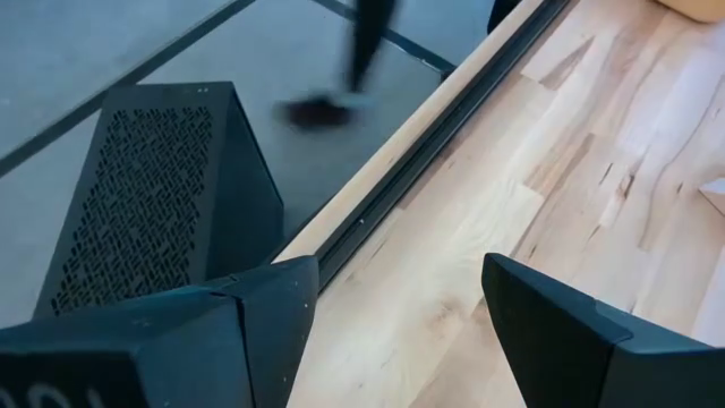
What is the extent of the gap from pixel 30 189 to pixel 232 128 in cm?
108.0

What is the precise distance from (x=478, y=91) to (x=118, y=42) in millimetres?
1834

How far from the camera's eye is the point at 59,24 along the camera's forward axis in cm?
164.7

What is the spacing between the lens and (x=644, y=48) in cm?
39.5

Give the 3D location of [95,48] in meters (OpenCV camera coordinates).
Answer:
(-1.177, -0.695, 1.581)

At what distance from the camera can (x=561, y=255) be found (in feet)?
0.946

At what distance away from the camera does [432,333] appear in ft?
0.857

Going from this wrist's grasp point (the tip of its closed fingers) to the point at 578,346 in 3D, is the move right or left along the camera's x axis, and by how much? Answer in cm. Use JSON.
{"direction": "right", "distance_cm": 2.7}

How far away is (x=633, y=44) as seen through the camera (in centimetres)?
39.8

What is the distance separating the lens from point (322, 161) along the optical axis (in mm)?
1333

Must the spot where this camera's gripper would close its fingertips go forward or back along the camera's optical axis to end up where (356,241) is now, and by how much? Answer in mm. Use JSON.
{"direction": "forward", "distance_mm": 172}

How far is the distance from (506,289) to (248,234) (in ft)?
2.468

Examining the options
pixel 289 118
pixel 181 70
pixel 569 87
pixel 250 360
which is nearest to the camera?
pixel 250 360

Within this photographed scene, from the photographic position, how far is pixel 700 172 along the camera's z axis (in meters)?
0.324

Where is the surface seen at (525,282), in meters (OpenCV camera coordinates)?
(0.036, 0.017, 0.082)

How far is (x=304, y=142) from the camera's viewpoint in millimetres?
1368

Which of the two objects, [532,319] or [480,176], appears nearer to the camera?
[532,319]

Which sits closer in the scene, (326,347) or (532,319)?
(532,319)

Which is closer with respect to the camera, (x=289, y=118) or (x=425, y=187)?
(x=425, y=187)

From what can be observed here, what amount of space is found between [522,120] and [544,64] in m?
0.084

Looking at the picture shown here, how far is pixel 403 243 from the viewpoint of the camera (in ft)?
0.956

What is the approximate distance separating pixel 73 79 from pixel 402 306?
1844mm

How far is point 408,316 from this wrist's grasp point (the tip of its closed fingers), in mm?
169

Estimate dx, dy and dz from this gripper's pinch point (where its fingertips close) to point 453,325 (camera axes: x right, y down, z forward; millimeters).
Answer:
(53, 66, 154)

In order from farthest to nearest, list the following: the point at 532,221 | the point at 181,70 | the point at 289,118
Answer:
the point at 181,70 > the point at 289,118 > the point at 532,221

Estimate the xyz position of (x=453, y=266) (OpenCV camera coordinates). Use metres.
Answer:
(0.068, 0.046, 0.283)

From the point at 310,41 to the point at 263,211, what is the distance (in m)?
1.014
